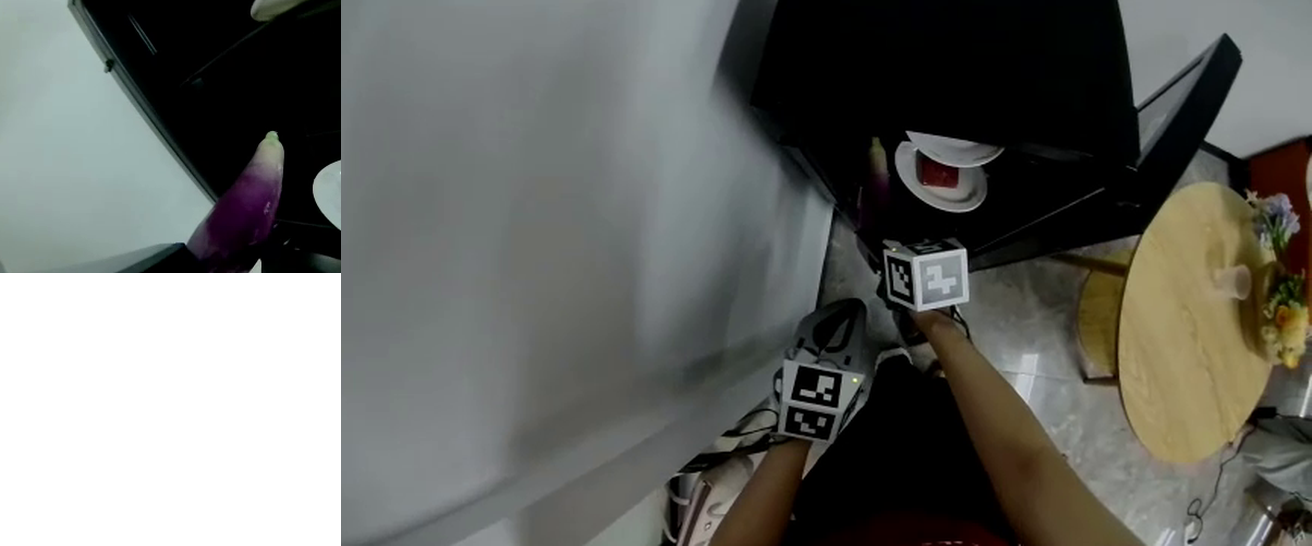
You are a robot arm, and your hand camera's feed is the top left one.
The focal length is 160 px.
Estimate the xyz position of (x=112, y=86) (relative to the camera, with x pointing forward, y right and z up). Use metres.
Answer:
(0.204, -0.069, 0.059)

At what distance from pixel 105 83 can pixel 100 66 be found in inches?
0.82

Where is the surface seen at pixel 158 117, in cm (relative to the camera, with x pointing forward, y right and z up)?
(17.7, -1.2, 2.0)

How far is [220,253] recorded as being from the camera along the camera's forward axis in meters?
0.072

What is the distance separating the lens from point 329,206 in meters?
0.115

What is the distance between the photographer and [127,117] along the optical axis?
204mm

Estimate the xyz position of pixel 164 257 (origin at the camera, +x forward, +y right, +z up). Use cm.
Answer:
(7.0, -0.7, -5.8)

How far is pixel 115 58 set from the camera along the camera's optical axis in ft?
0.552

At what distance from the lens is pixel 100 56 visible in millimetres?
189

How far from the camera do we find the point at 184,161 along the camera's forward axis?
19.5 cm

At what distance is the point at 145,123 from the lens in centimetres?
20.9

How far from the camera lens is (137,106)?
196mm

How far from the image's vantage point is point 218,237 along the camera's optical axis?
79 millimetres
